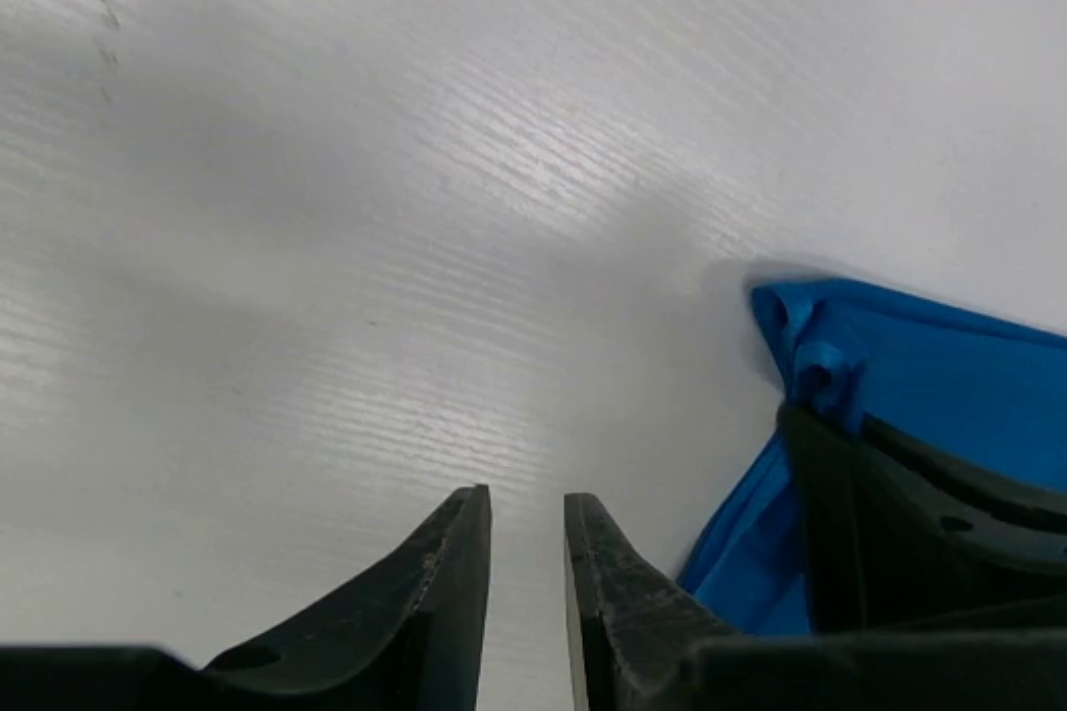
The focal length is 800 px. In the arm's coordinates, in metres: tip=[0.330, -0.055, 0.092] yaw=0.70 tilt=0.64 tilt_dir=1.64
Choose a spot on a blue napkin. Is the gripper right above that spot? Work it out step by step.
Blue napkin: at (1041, 406)
Going straight down, the gripper lands at: (411, 371)
Offset right in the picture ≈ 0.270 m
Offset up in the picture ≈ -0.054 m
Picture right, in the arm's axes = (cos(yaw), sin(yaw)) = (cos(0.70), sin(0.70)) = (0.765, 0.644)
Picture up, in the arm's axes = (-sin(yaw), cos(yaw)) = (-0.644, 0.765)
Move = offset right × picture right + offset up × picture up = 0.270 × (0.765, 0.644) + (-0.054) × (-0.644, 0.765) = (0.241, 0.133) m
New position = tip + move = (0.330, -0.055) + (0.241, 0.133) = (0.571, 0.078) m
Length of the move = √(0.241² + 0.133²) = 0.275 m
Lined up (within 0.02 m)? 0.275 ≥ 0.02, so no
